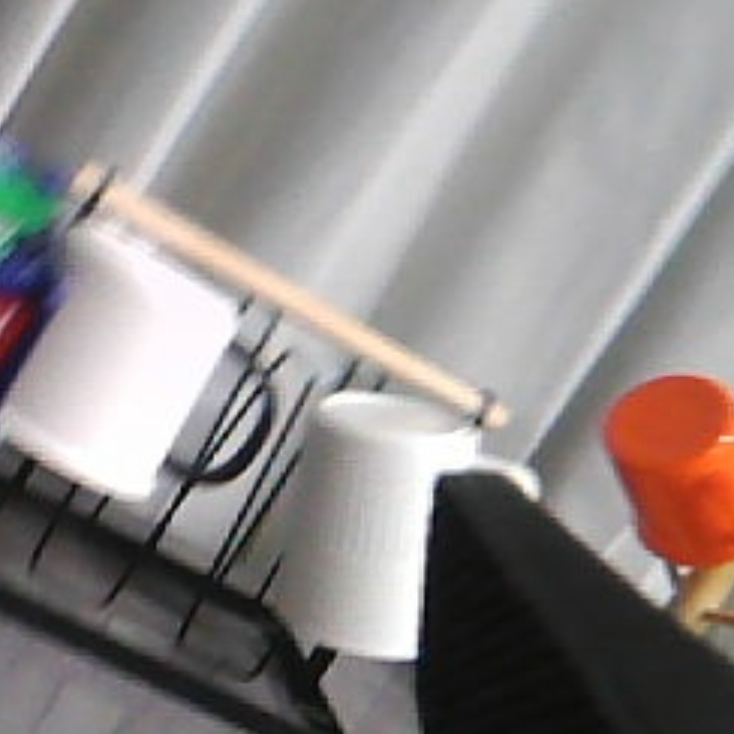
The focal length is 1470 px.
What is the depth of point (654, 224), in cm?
83.8
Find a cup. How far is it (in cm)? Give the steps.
Pixel: (377, 452)
Endpoints: (293, 629), (453, 418)
Size in pixels = √((453 - 293)² + (629 - 418)²) = 265 px
True size ≈ 11.8 cm
Distance = focal length × true size / size in pixels = 1470 × 11.8 / 265 = 65.5 cm
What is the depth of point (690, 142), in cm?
83.0
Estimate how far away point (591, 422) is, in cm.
89.4
